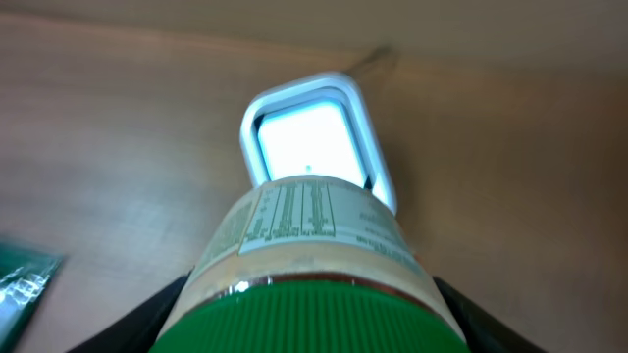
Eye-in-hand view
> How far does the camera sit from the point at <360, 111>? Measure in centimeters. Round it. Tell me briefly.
The camera depth at the point at <360, 111> is 24cm.
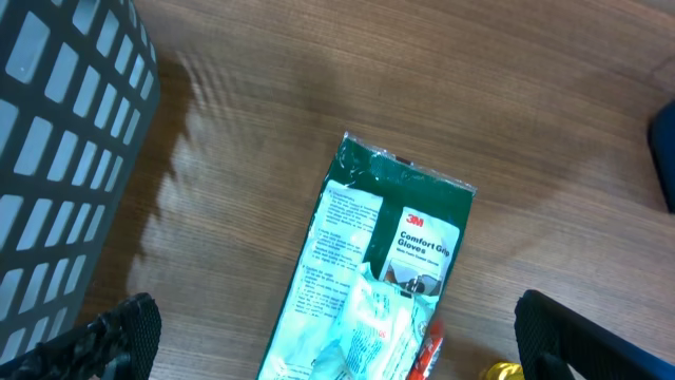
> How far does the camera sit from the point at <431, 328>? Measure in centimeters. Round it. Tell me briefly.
The camera depth at the point at <431, 328> is 29cm.
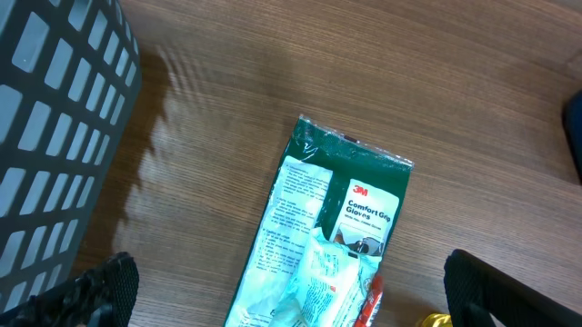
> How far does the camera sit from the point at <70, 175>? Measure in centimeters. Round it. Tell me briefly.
The camera depth at the point at <70, 175> is 20cm.
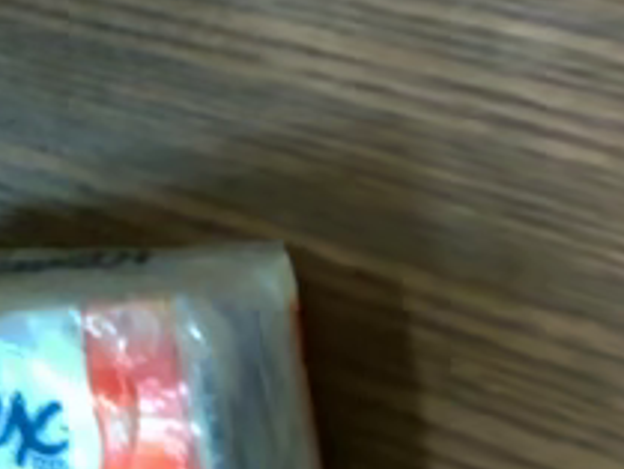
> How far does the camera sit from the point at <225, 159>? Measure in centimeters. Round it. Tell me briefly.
The camera depth at the point at <225, 159> is 10cm.
